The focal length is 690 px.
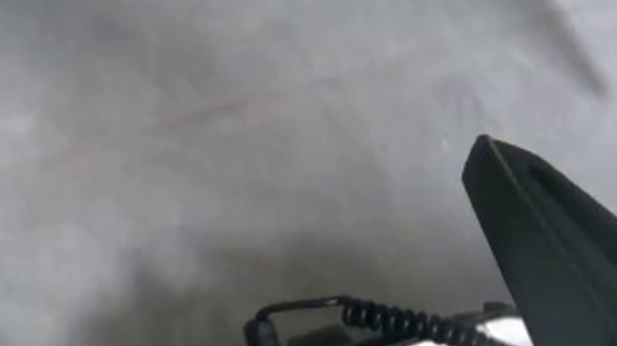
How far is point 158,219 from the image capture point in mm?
736

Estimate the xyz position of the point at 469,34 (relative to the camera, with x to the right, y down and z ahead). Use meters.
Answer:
(0.179, -0.160, 0.852)

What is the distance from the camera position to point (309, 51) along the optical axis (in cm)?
80.9

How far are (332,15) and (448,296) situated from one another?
1.127 feet

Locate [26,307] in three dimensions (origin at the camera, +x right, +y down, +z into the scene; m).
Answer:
(-0.307, 0.147, 0.698)

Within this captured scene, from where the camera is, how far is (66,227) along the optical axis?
71.9 cm

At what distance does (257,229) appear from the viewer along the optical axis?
2.479ft

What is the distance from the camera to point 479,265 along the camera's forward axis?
0.797 meters

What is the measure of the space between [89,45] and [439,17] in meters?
0.409

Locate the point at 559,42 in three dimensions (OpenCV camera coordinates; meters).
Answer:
(0.283, -0.150, 0.873)

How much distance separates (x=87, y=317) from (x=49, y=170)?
0.170m

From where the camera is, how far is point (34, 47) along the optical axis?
0.742m

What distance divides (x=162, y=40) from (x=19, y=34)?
0.164 m

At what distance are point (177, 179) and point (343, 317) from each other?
29.2 cm

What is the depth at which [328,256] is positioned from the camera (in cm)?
76.7

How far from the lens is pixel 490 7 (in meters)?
0.863

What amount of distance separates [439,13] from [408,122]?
0.456 feet

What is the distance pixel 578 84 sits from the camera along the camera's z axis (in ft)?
2.853
